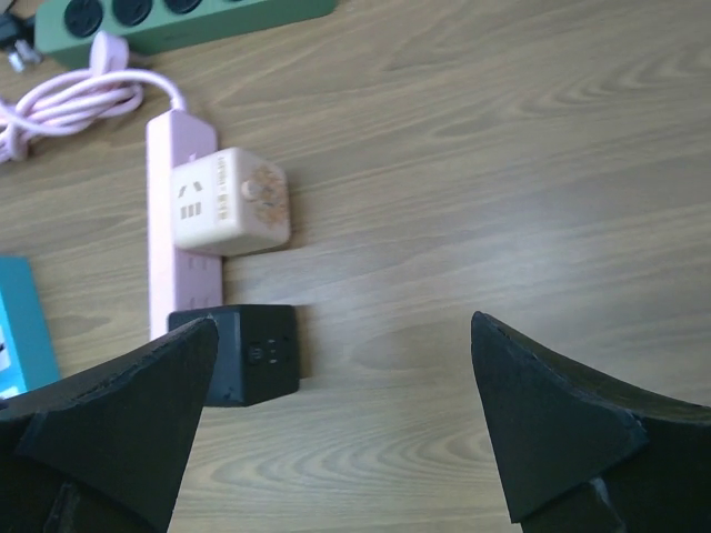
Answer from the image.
- Determine if the end effector, advanced 0.1m along its pointing direction, would still be short of the blue power strip located at (28, 365).
- no
- Determine if the end effector, advanced 0.6m along its pointing direction, would still be short of the teal power strip located at (68, 24).
- no
- Lateral shift needed to align the end effector with the blue power strip located at (28, 365)? Use a full sentence.
- Measured left/right from the fingertips, the blue power strip located at (28, 365) sits 0.245m left.
- Looking at the image, how far left or right of the fingertips is the teal power strip located at (68, 24)? Use a full sentence.
- Laterally, the teal power strip located at (68, 24) lies away from the gripper tips by 0.223m left.
